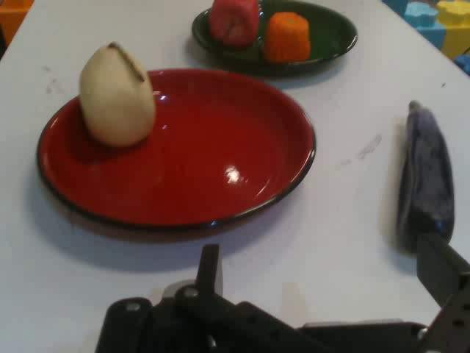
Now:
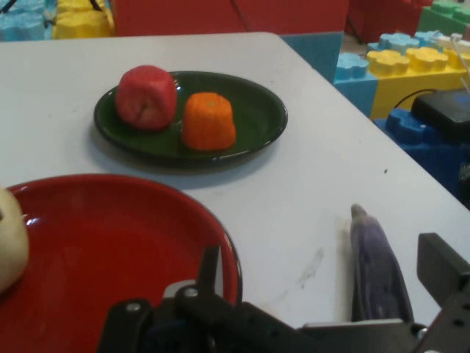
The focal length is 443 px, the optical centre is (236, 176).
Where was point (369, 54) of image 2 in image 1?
[439, 4]
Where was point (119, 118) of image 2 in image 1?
[210, 35]
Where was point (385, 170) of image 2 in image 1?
[444, 84]
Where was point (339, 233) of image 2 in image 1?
[396, 126]
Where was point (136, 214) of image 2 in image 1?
[230, 100]
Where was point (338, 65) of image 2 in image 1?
[407, 13]
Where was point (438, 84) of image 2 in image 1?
out of view
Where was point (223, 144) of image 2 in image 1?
[299, 57]
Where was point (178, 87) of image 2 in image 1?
[261, 12]
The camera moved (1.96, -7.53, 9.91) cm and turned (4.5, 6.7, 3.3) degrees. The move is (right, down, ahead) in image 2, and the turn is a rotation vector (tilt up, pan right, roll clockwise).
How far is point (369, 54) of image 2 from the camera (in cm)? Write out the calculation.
Same point in image 1: (439, 4)
Lens distortion: small
Without the rotation = (439, 4) rotated by (-4.5, -6.7, -3.3) degrees = (366, 40)
Shift in y = 40 - 54 = -14 px
Pixels from centre = 40 - 176 = -136 px
Depth = (focal length * move down - pixels from centre * move ahead) / shift = (443 * (-7.53) - (-136) * 9.91) / (-14) = (-3335.79 - (-1347.76)) / (-14) = -1988.03 / (-14) = 142.0 cm
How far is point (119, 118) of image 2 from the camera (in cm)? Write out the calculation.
Same point in image 1: (210, 35)
Lens distortion: small
Without the rotation = (210, 35) rotated by (-4.5, -6.7, -3.3) degrees = (151, 74)
Shift in y = 74 - 118 = -44 px
Pixels from centre = 74 - 176 = -102 px
Depth = (focal length * move down - pixels from centre * move ahead) / shift = (443 * (-7.53) - (-102) * 9.91) / (-44) = (-3335.79 - (-1010.82)) / (-44) = -2324.97 / (-44) = 52.8 cm
